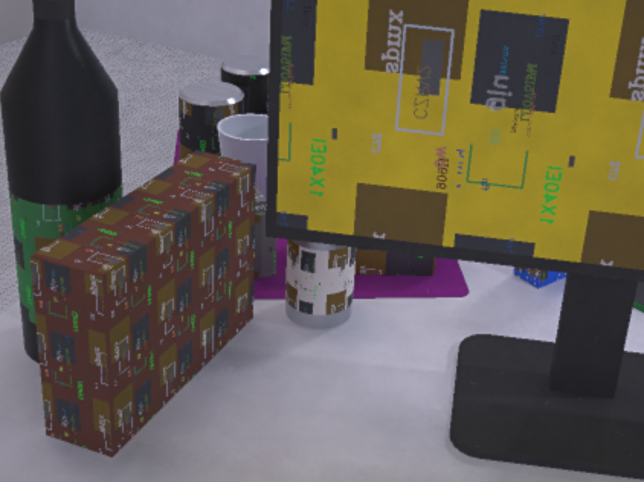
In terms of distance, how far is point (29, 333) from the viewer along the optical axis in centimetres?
89.8

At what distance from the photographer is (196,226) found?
2.730ft

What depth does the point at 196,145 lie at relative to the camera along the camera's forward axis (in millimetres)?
1188

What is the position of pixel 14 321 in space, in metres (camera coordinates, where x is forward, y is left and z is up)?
(0.963, 0.275, -0.071)

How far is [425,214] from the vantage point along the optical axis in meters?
0.807

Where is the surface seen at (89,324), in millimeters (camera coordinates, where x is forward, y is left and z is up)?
(752, 164, -59)

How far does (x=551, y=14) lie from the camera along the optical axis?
0.715 meters

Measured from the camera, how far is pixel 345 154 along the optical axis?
796 millimetres

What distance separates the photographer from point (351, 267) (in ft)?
3.127

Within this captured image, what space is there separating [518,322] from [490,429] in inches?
7.25

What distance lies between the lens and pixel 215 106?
1.163 meters

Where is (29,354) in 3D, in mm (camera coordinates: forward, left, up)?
(912, 248, -96)

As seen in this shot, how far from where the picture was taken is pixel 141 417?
828 mm
